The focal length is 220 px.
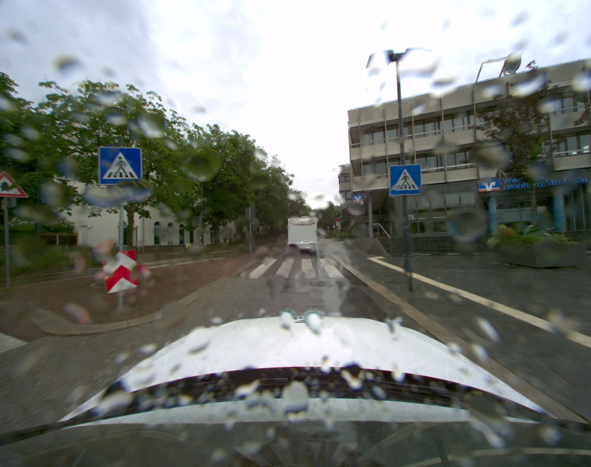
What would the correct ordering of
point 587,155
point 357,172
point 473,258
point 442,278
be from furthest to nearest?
point 587,155 → point 473,258 → point 442,278 → point 357,172

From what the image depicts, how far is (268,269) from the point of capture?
9.46m

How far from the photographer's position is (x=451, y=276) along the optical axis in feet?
21.1

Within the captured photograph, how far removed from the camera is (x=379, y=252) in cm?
1215

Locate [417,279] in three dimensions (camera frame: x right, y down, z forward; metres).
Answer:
(3.37, 1.34, 6.34)

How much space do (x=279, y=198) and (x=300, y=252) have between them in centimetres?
1199

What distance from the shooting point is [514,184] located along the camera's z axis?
615 inches

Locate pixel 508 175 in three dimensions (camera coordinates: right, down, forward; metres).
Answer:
(7.67, -2.06, 8.13)

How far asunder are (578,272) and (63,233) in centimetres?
3421

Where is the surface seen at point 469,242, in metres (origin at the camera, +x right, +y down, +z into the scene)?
(8.80, 0.55, 11.47)

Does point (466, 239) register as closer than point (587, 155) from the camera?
Yes

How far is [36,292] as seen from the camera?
20.2 feet

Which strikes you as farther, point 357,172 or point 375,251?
point 375,251

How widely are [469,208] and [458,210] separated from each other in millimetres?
4020

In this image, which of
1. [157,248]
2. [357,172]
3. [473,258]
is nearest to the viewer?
[157,248]

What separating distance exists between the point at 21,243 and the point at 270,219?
24788 mm

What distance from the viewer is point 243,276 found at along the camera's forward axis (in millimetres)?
7990

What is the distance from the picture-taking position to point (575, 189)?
49.5 ft

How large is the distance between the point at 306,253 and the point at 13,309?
13681 millimetres

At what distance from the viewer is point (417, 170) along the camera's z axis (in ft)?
18.0

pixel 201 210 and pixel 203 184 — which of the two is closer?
pixel 201 210

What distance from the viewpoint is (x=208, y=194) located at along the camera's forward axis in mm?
20257

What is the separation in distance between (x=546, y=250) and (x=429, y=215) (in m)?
10.9
